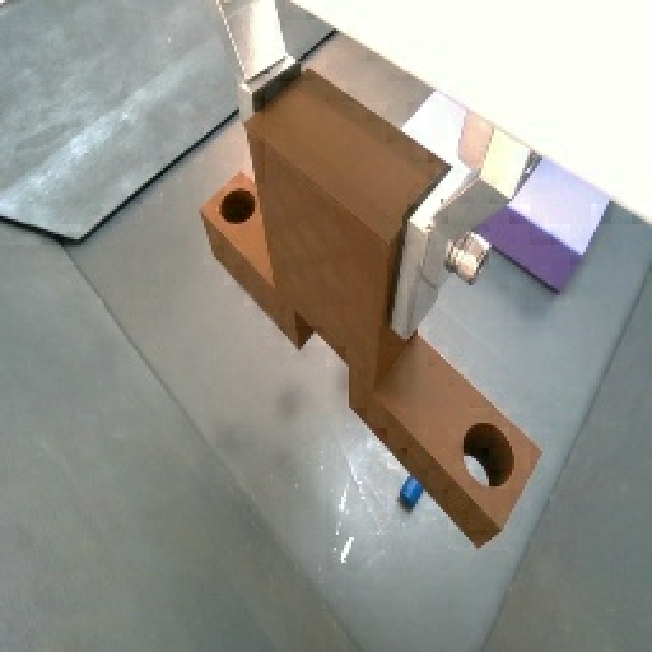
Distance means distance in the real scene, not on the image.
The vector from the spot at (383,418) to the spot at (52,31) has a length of 56.1cm.
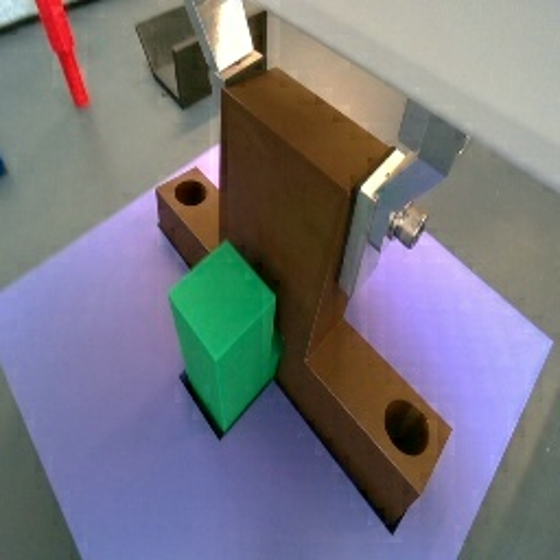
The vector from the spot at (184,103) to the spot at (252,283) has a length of 28.2cm.
